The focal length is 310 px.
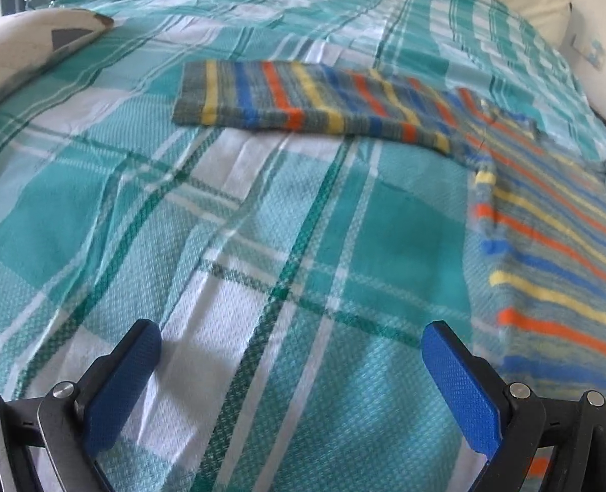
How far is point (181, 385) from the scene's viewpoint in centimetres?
9.7

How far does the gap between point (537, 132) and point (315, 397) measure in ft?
1.364

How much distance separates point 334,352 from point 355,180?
10.2 centimetres

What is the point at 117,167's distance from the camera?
15.1 centimetres

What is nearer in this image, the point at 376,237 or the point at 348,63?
the point at 376,237

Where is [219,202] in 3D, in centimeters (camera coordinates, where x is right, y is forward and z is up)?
(-4.1, 15.0, 2.1)

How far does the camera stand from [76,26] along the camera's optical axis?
0.745 feet

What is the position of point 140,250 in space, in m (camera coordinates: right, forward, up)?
(-0.072, 0.126, -0.003)

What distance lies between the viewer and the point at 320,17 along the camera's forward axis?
420mm

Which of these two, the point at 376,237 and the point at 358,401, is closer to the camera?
the point at 358,401

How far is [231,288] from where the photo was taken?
4.91 inches

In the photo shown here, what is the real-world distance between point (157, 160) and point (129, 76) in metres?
0.135

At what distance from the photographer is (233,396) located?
100 mm

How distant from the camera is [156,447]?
8.2 cm

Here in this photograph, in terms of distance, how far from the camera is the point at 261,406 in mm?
100

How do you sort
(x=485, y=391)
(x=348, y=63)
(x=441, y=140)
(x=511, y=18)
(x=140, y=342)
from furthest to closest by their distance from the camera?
1. (x=511, y=18)
2. (x=348, y=63)
3. (x=441, y=140)
4. (x=140, y=342)
5. (x=485, y=391)

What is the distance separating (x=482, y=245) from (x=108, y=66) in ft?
1.149

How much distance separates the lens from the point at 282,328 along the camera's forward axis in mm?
119

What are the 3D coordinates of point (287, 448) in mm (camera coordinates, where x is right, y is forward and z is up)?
(-5, 92, -70)

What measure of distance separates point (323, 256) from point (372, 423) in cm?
7.6

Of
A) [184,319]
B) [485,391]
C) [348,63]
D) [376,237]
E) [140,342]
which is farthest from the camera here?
[348,63]

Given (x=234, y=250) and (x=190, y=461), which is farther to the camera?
(x=234, y=250)

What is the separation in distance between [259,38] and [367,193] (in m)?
0.224
